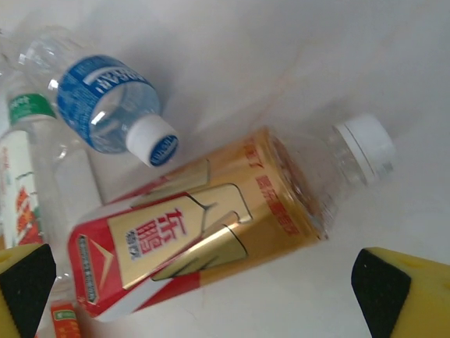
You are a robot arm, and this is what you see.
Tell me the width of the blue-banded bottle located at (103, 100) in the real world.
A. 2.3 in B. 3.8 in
A
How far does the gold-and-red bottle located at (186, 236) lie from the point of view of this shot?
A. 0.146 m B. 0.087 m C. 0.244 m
A
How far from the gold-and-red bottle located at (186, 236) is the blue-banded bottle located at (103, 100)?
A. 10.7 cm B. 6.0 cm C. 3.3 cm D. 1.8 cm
A
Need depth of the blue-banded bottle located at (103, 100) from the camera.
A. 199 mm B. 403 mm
A
